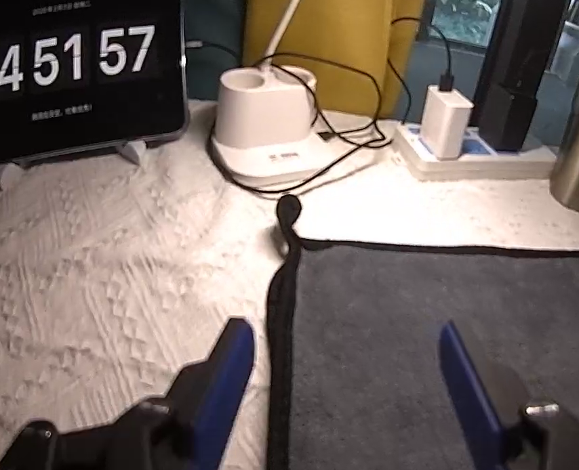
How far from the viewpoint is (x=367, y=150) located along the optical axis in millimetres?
418

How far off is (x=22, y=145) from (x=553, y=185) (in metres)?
0.546

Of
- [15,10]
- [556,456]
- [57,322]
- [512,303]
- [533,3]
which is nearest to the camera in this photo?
[556,456]

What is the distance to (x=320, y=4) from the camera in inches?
13.28

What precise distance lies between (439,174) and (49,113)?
0.381m

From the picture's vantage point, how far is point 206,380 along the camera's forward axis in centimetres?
9.1

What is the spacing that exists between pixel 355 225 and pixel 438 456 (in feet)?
0.631

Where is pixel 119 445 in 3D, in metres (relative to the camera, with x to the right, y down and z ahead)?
(-0.034, 0.040, 0.068)

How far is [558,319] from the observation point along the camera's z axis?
0.245m

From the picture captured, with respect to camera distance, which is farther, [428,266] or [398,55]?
[398,55]

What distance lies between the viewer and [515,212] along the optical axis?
14.08 inches

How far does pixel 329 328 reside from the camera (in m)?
0.237

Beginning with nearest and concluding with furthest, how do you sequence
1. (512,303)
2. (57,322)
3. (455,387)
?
1. (455,387)
2. (57,322)
3. (512,303)

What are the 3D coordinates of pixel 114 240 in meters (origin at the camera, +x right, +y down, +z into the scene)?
(-0.129, 0.004, 0.288)

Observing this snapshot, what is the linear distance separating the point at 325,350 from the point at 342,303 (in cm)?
3.8

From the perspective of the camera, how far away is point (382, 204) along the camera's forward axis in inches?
13.70

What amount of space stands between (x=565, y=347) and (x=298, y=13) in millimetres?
353

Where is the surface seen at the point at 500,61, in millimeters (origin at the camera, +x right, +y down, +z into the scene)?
(295, -250, 503)

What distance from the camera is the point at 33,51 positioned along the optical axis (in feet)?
1.031

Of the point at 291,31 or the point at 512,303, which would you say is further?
the point at 291,31

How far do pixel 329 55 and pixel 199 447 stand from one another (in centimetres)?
37.5

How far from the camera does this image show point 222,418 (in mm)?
90

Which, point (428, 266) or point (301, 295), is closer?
point (301, 295)
